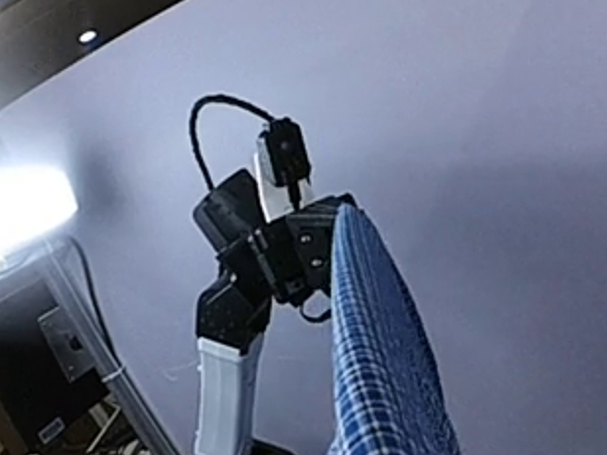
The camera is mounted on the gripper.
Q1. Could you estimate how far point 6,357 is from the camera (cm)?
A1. The camera is 98.2 cm from point 6,357.

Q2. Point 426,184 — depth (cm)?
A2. Its depth is about 89.5 cm.

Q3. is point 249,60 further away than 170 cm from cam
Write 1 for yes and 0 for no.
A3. 0

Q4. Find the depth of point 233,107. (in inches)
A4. That's 34.9 in.

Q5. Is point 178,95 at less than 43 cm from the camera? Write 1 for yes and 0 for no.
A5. 0

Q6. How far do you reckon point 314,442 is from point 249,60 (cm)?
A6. Estimated: 54.7 cm.

